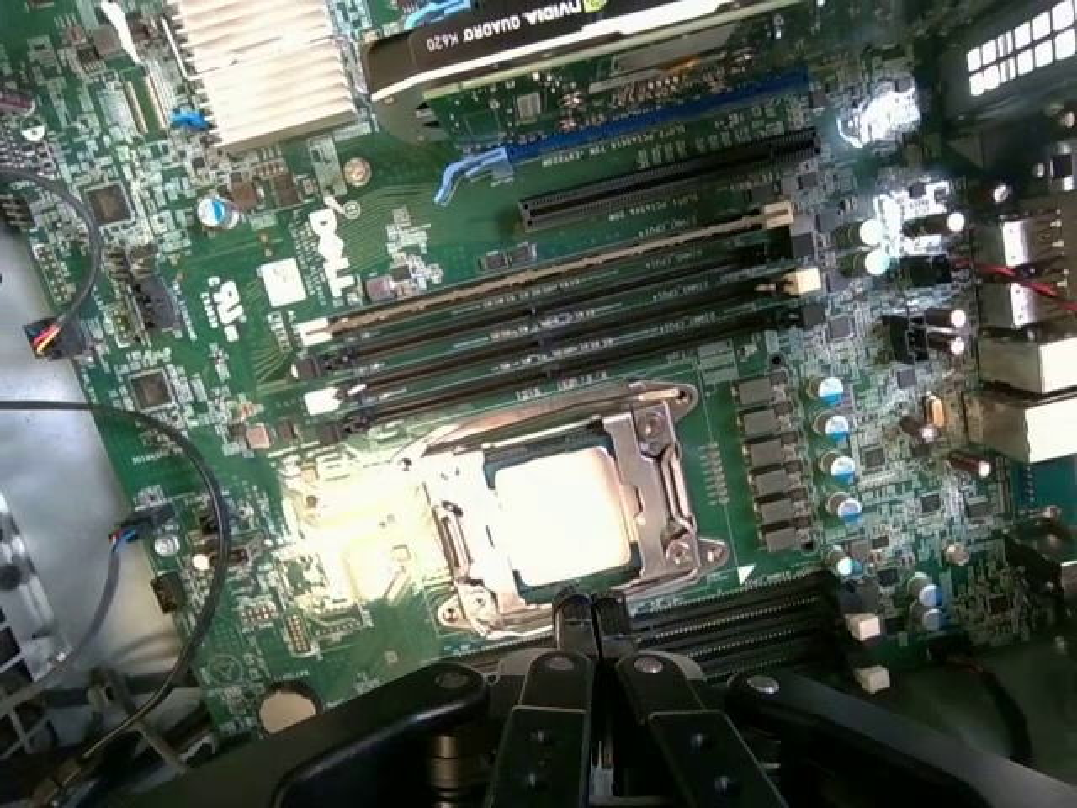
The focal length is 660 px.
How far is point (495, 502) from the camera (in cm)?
21.6
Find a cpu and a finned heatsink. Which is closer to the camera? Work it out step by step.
Cpu: pixel (562, 515), depth ≈ 21.6 cm
Finned heatsink: pixel (254, 68), depth ≈ 18.6 cm
Depths: 18.6 < 21.6
Closer: finned heatsink
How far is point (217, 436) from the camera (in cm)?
21.8
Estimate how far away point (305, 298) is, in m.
0.21
